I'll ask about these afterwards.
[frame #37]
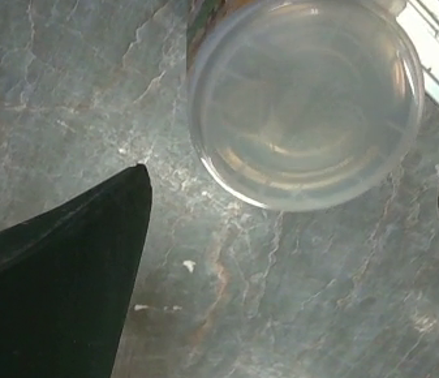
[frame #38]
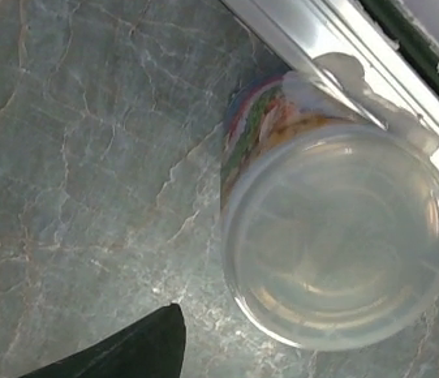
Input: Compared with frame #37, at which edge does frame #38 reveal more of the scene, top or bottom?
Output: top
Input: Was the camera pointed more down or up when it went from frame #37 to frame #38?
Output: up
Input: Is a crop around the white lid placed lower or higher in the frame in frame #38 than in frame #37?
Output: lower
